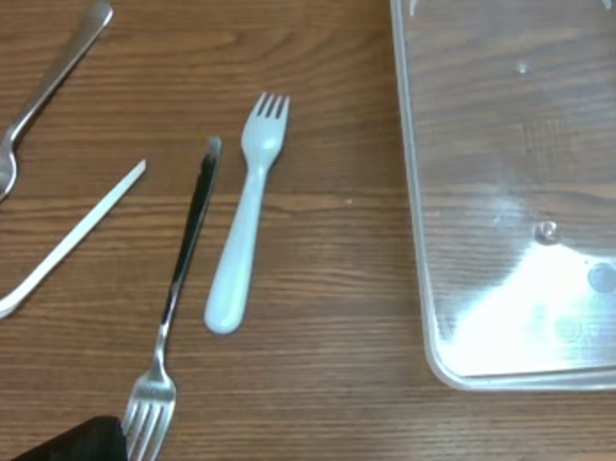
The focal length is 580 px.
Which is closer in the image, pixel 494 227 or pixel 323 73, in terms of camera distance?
pixel 494 227

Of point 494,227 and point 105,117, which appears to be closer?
point 494,227

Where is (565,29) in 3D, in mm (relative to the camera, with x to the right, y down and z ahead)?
(181, -143, 384)

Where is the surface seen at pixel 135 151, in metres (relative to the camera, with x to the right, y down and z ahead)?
(-0.106, -0.049, 0.388)

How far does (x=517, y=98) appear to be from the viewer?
0.370 meters

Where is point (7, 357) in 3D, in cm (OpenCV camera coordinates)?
(-16.4, 7.1, 35.1)

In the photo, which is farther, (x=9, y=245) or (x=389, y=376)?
(x=9, y=245)

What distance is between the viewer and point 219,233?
36.2 cm

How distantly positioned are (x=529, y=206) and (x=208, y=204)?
0.199 m

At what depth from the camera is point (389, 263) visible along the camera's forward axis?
34.3cm

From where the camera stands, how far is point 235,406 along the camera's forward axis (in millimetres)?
326

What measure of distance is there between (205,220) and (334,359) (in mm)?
116

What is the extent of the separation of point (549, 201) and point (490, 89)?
3.43 inches

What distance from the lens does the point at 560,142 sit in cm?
35.6

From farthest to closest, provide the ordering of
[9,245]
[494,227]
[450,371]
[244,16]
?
1. [244,16]
2. [9,245]
3. [494,227]
4. [450,371]

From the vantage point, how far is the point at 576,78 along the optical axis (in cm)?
37.0

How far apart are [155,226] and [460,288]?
18.7 centimetres

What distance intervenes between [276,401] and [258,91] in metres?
0.199

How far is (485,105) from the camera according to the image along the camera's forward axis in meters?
0.371

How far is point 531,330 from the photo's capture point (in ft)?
1.044

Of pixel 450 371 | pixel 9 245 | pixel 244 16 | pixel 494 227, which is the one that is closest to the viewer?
pixel 450 371

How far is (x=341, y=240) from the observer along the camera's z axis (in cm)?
35.1

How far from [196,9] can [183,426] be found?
27.7 cm
